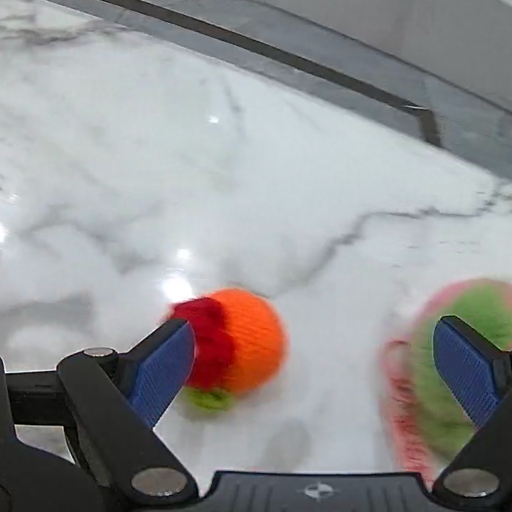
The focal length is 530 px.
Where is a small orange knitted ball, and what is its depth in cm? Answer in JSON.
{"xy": [244, 342], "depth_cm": 19.0}
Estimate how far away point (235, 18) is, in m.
1.22
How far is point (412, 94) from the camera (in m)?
1.35
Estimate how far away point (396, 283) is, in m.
0.30
